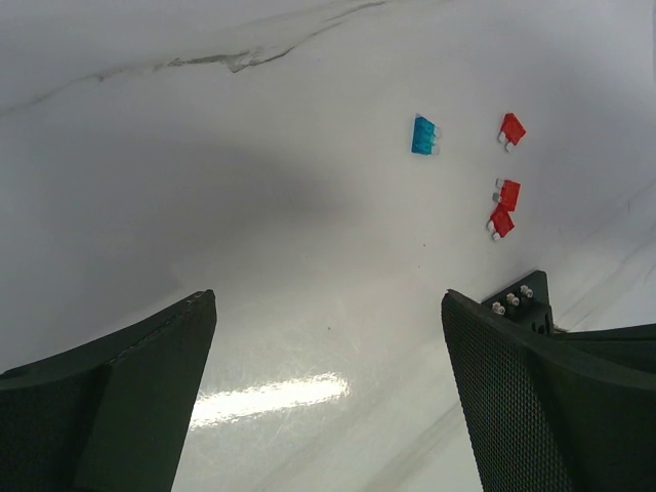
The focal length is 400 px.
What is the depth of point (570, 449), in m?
0.064
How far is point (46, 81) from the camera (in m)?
0.131
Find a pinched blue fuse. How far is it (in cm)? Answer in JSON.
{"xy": [424, 135], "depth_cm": 21.7}
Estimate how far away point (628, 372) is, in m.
0.071
